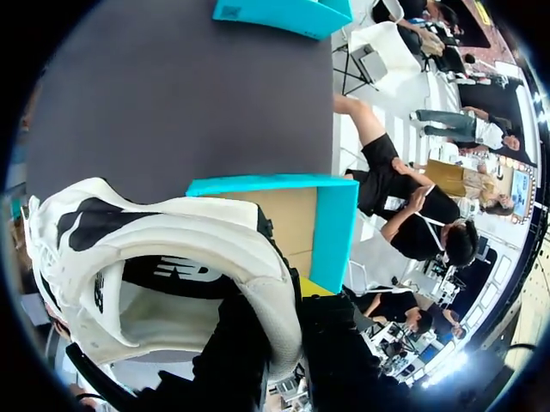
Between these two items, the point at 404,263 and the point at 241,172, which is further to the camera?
the point at 404,263

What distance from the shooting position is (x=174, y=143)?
0.287m

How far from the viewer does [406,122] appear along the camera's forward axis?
175.5 centimetres

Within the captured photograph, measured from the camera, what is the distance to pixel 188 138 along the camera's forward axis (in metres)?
0.298

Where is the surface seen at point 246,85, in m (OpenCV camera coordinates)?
(-0.088, -0.269, 0.311)

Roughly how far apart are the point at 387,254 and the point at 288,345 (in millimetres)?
2751

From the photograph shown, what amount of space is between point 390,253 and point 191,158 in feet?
9.202

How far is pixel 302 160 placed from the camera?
16.57 inches

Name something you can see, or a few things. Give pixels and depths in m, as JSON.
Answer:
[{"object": "brown-floored shoebox", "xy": [331, 225], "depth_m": 0.420}, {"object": "shoe", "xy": [164, 249], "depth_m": 0.063}]

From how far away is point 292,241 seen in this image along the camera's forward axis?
0.467 m

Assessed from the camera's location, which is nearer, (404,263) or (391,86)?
(391,86)

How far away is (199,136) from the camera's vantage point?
12.04 inches

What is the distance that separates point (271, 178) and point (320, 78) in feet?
1.025

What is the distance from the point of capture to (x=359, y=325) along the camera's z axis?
1006 millimetres

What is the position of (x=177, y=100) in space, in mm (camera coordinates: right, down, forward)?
(-219, -219, 260)

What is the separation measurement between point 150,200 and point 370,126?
101.6 cm

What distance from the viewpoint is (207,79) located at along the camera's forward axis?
271mm
